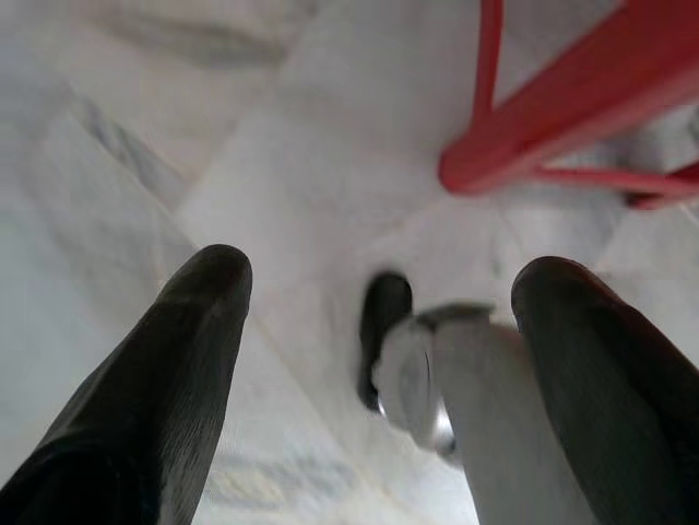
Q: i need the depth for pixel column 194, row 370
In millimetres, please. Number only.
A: 67
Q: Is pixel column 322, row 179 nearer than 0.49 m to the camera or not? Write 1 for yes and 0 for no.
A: 0
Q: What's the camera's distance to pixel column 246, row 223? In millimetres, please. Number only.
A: 621
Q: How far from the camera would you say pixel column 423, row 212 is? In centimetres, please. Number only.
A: 63.6
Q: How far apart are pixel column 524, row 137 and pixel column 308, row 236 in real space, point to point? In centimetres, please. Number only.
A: 31.5
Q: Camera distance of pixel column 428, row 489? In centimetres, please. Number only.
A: 64.6
